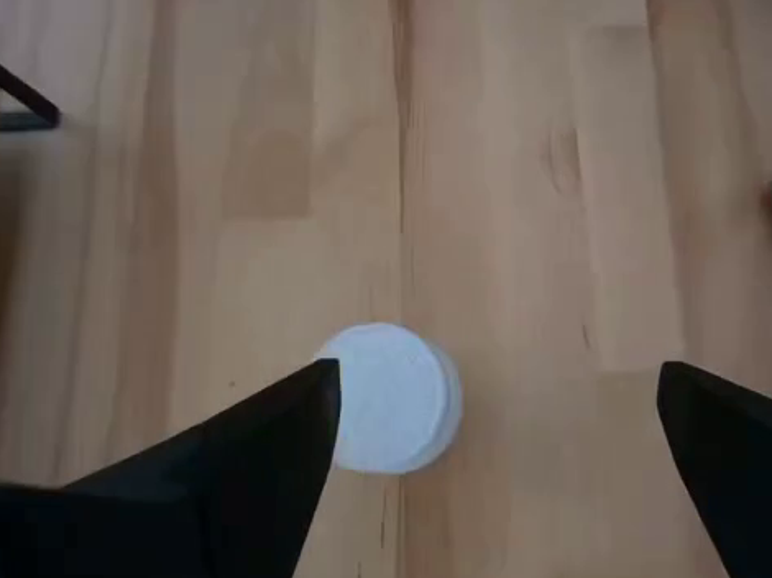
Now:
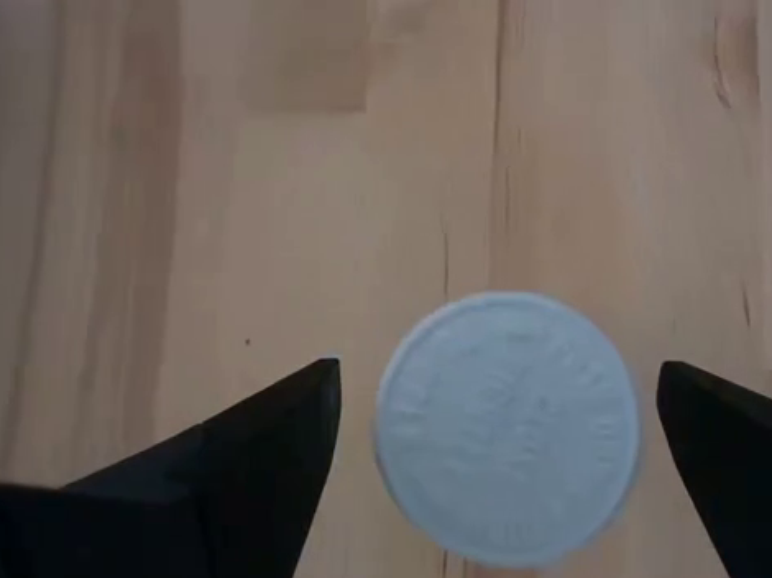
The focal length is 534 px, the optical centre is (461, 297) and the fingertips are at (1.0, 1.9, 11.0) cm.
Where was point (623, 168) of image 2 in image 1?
[491, 238]
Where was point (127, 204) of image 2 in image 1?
[142, 292]
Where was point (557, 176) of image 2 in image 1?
[446, 247]
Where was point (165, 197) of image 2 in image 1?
[170, 285]
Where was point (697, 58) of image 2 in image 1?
[537, 161]
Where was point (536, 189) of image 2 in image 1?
[431, 257]
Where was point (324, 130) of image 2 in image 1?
[282, 227]
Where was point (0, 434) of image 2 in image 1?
[50, 469]
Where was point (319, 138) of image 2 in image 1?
[278, 233]
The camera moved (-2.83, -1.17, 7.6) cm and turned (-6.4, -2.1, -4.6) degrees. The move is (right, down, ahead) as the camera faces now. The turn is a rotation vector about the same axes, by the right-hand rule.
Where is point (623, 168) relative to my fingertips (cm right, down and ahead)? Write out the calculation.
Same point in image 1: (491, 238)
Lens distortion: small
Without the rotation = (491, 238) rotated by (6.4, 2.1, 4.6) degrees = (519, 180)
Disparity in x = 519 − 623 = -104 px
Pixels from centre = 519 − 461 = 58 px
Depth = (focal length × move right − pixels from centre × move ahead) ÷ disparity = (534 × (-2.83) − 58 × 7.6) ÷ (-104) = (-1511.22 − 440.8) ÷ (-104) = -1952.02 ÷ (-104) = 18.8 cm
Right of the camera = (x − centre x) × depth ÷ focal length = (623 − 461) × 18.8 ÷ 534 = 5.7 cm
Down from the camera = (y − centre y) × depth ÷ focal length = (168 − 297) × 18.8 ÷ 534 = -4.5 cm
Offset = (right, down, depth) − fingertips = (5.7, -4.5, 18.8) − (1.0, 1.9, 11.0) = (4.7, -6.4, 7.8) cm
Between the fingers? no
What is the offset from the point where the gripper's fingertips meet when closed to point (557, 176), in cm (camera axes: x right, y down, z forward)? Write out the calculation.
Same point in image 1: (446, 247)
Lens distortion: small
Without the rotation = (446, 247) rotated by (6.4, 2.1, 4.6) degrees = (472, 186)
Disparity in x = 472 − 557 = -85 px
Pixels from centre = 472 − 461 = 11 px
Depth = (focal length × move right − pixels from centre × move ahead) ÷ disparity = (534 × (-2.83) − 11 × 7.6) ÷ (-85) = (-1511.22 − 83.6) ÷ (-85) = -1594.82 ÷ (-85) = 18.8 cm
Right of the camera = (x − centre x) × depth ÷ focal length = (557 − 461) × 18.8 ÷ 534 = 3.4 cm
Down from the camera = (y − centre y) × depth ÷ focal length = (176 − 297) × 18.8 ÷ 534 = -4.3 cm
Offset = (right, down, depth) − fingertips = (3.4, -4.3, 18.8) − (1.0, 1.9, 11.0) = (2.4, -6.2, 7.8) cm
Between the fingers? no
